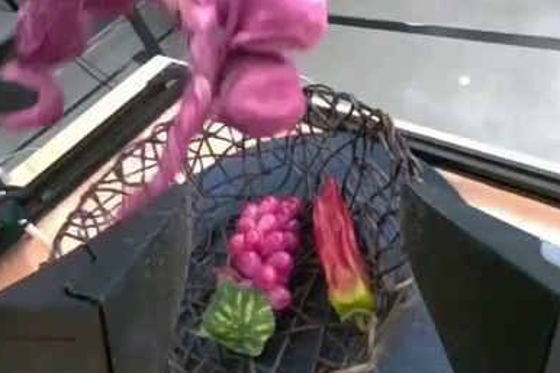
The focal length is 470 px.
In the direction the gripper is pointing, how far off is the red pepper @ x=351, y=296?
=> 17.3 cm
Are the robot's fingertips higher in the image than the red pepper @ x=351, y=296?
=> Yes
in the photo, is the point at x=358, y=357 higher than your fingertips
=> No
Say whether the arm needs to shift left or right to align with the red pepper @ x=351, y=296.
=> Right
